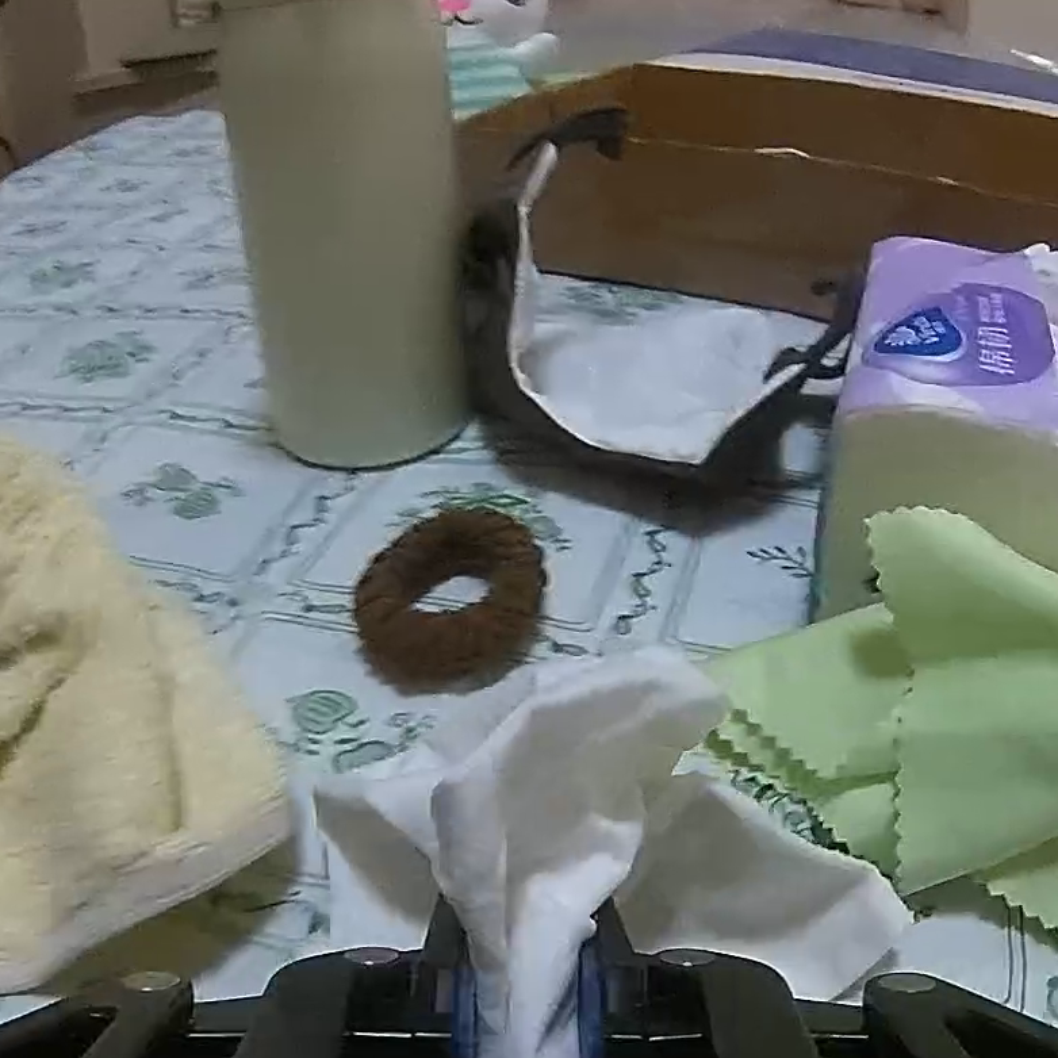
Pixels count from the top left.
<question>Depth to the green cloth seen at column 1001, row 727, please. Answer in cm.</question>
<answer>15.6 centimeters</answer>
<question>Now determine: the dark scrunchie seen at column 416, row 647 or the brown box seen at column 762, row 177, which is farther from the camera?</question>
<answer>The brown box</answer>
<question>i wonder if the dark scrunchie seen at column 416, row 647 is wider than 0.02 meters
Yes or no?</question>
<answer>Yes</answer>
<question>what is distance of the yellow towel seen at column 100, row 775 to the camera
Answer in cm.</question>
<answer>17.1 centimeters</answer>
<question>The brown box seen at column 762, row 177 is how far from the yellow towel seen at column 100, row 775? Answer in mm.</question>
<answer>309 millimeters</answer>
